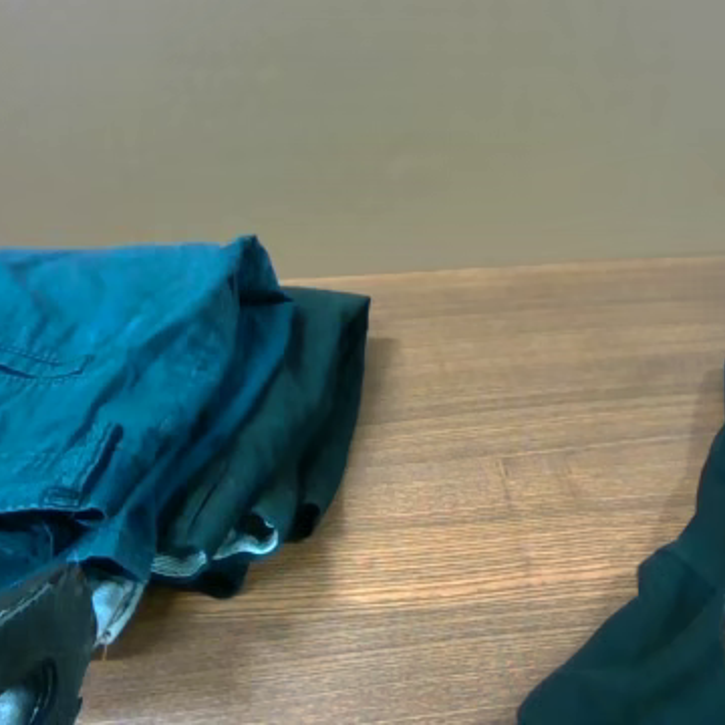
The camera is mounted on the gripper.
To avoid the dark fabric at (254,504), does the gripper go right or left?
right
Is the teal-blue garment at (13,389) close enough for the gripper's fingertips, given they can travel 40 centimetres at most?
yes
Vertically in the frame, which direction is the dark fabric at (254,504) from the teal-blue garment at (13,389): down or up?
down
